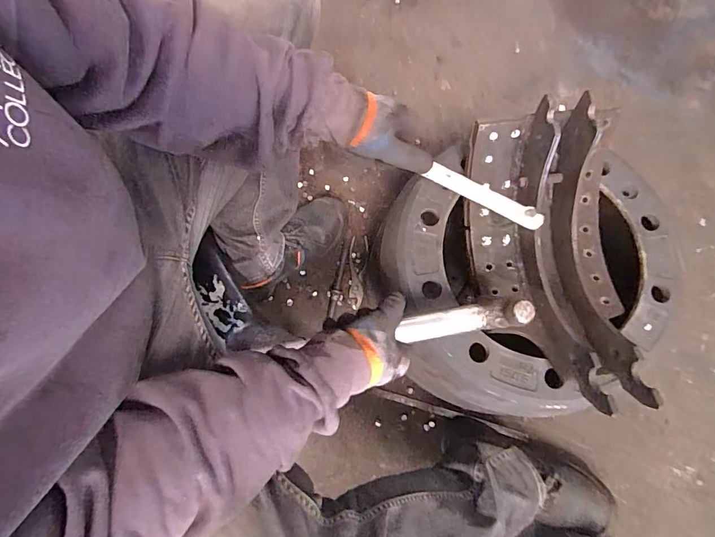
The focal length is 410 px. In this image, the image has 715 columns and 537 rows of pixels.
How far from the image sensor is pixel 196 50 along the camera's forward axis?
0.366 metres

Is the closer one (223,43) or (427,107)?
(223,43)

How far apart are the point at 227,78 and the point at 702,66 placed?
43.70 inches

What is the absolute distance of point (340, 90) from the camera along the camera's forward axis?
1.369 ft

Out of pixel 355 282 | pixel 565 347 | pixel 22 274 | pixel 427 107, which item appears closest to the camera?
pixel 22 274

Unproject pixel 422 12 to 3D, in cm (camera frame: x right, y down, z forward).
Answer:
(15.5, -60.8, 97.8)

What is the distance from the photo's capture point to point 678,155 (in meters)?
0.902

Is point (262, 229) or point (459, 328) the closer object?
point (459, 328)

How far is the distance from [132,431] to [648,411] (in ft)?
2.848

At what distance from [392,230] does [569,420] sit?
1.679 ft

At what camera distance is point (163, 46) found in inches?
13.65

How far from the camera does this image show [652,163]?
0.884m

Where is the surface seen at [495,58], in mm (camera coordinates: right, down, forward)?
(319, -487, 954)

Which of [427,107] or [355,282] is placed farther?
[427,107]

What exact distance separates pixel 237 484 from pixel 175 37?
38.8cm

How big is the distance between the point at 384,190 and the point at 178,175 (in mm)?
478

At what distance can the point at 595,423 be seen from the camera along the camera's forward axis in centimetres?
77.3

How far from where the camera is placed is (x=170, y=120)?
37.9 centimetres

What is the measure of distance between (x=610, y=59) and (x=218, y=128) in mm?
945

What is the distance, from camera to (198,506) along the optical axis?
338 millimetres

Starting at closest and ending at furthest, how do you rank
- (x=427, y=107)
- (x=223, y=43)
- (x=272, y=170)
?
(x=223, y=43) < (x=272, y=170) < (x=427, y=107)

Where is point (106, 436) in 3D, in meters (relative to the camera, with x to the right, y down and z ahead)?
(-0.208, 0.139, 0.340)

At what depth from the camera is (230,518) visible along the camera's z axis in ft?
1.185
